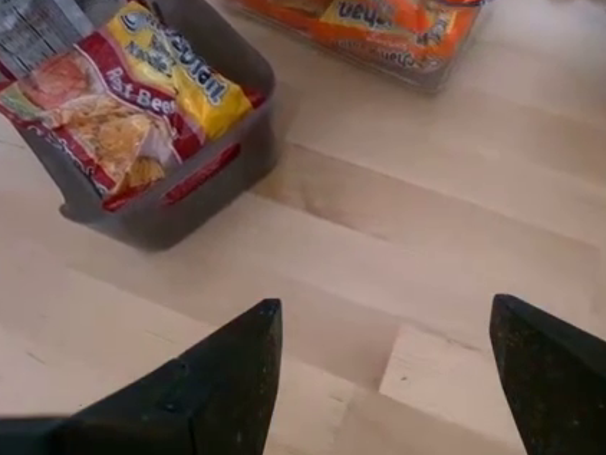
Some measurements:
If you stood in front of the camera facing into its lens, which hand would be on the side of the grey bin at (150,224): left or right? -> Right
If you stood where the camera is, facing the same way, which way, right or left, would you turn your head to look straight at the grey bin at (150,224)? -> Left
